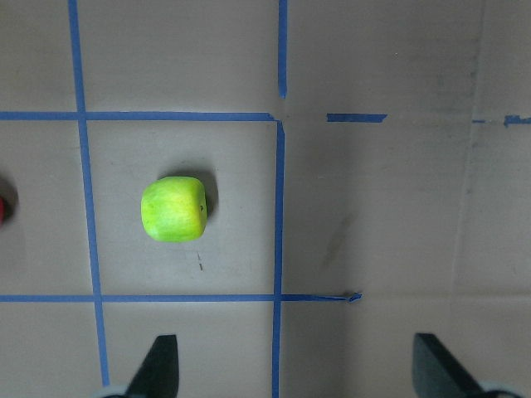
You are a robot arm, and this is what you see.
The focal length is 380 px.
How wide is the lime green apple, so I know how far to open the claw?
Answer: ~7.4 cm
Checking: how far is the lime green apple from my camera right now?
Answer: ~41.3 cm
